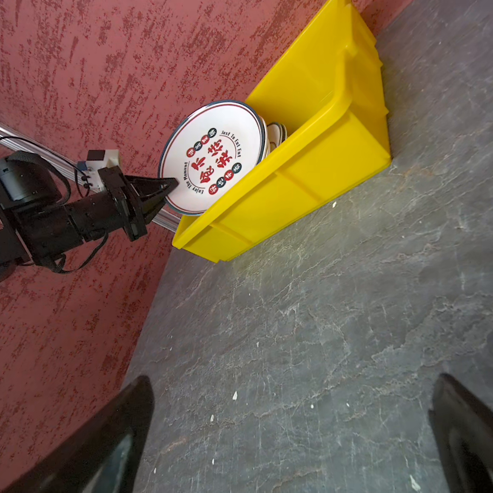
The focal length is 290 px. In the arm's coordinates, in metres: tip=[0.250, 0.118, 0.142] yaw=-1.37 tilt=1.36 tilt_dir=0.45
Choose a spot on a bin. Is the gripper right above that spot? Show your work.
Bin: pixel (309, 177)
Where the gripper would land: (465, 446)
Gap right in the image ~ -0.045 m
Gap up in the image ~ 0.234 m
Image right, in the arm's axes = (cos(yaw), sin(yaw)) = (cos(-1.37), sin(-1.37)) = (0.199, -0.980)
Image up, in the arm's axes = (-sin(yaw), cos(yaw)) = (0.980, 0.199)
Move = gap right * image right + gap up * image up = -0.045 * (0.199, -0.980) + 0.234 * (0.980, 0.199) = (0.220, 0.091) m
New position = tip + move = (0.250, 0.118) + (0.220, 0.091) = (0.470, 0.209) m
Length of the move = sqrt(0.220**2 + 0.091**2) = 0.238 m
Lined up (within 0.02 m)? 0.238 >= 0.02, so no
